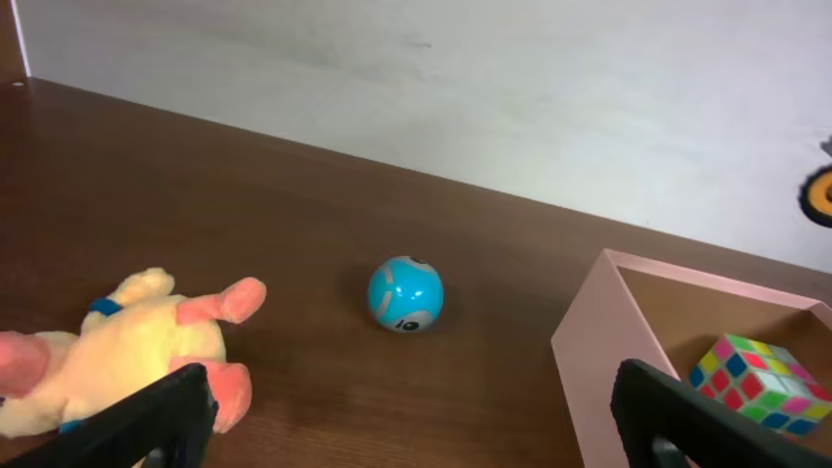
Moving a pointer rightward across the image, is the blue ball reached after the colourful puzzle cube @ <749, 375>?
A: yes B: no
B
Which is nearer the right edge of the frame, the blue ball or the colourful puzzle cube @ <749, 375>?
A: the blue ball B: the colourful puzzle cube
B
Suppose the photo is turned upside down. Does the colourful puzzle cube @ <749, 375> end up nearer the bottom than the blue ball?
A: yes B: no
B
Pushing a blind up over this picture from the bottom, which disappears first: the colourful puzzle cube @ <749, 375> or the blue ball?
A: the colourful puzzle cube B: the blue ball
A
